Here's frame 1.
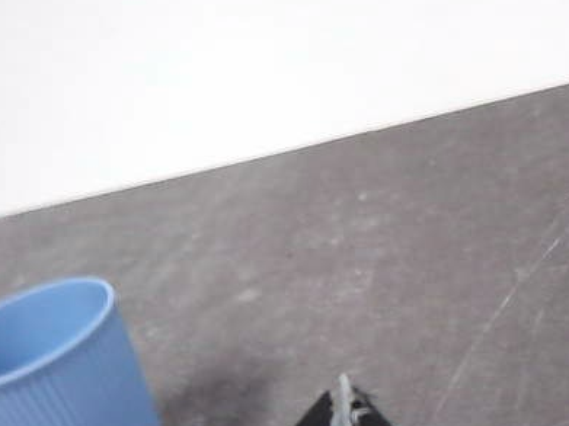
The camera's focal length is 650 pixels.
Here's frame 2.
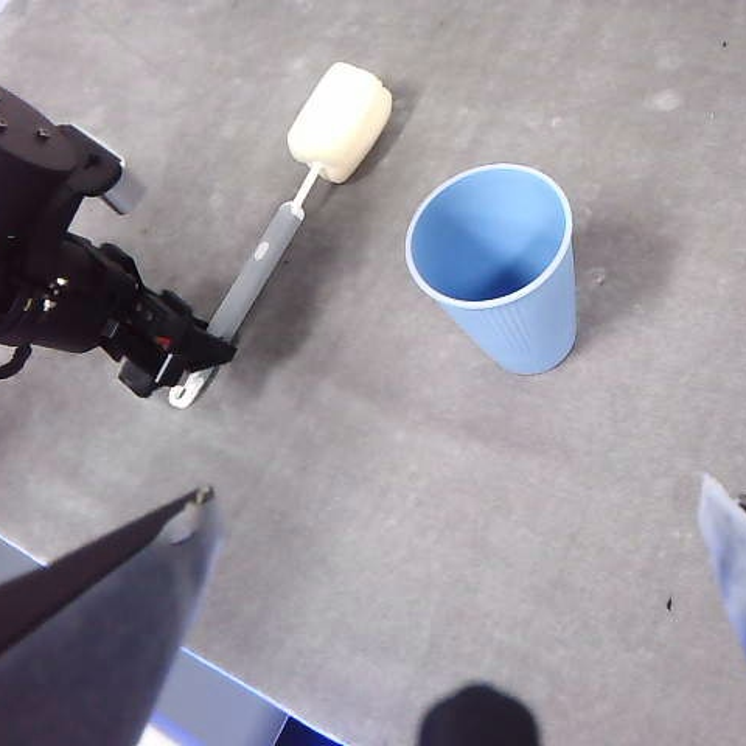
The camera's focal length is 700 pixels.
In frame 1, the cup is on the left.
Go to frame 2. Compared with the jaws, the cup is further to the right in the image.
